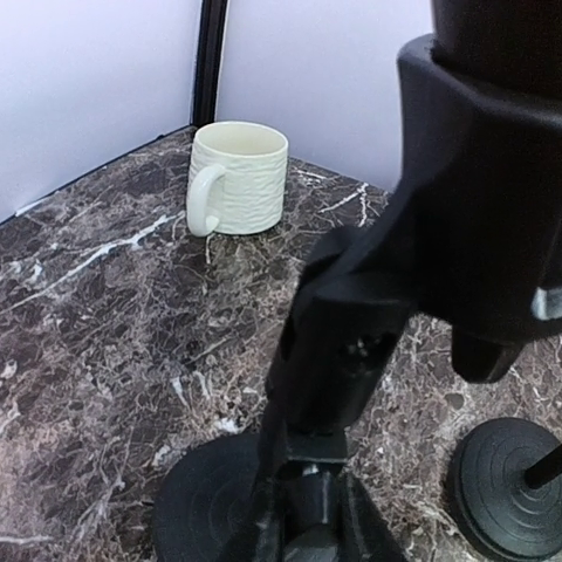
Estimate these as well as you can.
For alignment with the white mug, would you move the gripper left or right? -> left
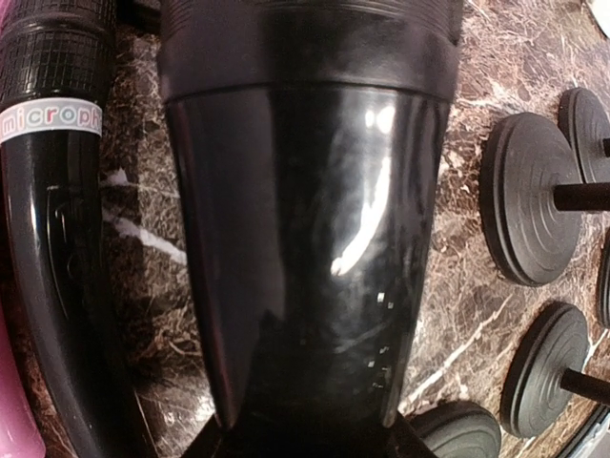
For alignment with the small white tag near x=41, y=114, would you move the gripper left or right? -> left
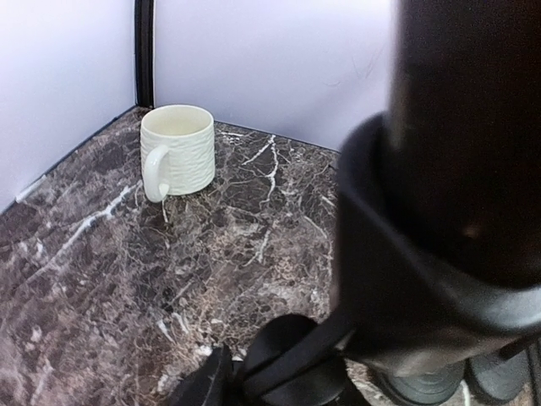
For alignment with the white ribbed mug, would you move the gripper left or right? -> left
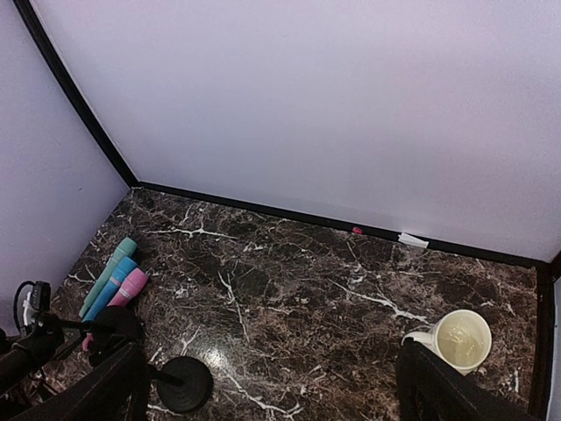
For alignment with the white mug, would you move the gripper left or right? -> right
